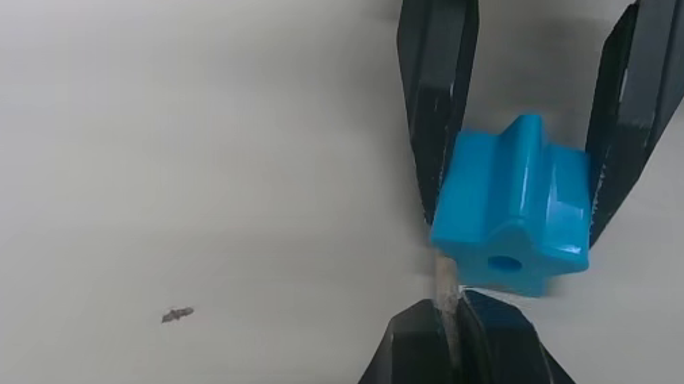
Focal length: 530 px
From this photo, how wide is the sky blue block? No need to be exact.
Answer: approx. 31 millimetres
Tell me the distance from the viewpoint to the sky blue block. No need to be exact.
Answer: approx. 106 millimetres
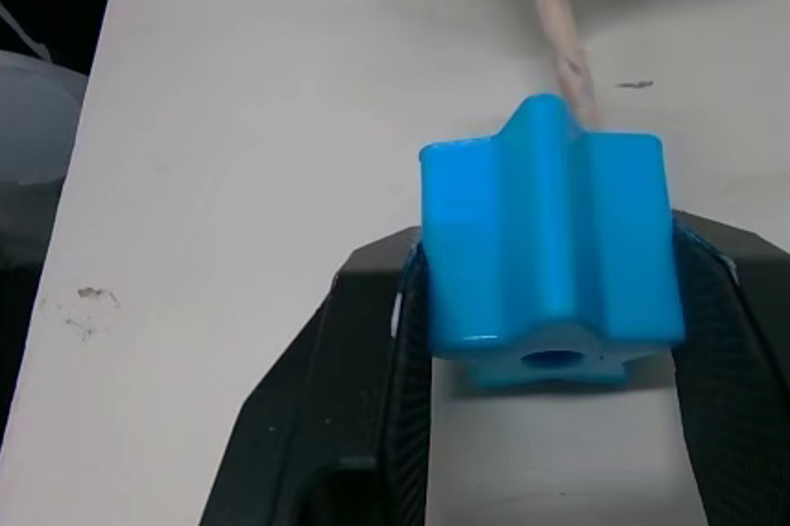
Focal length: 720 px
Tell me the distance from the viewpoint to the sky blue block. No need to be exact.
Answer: approx. 79 millimetres
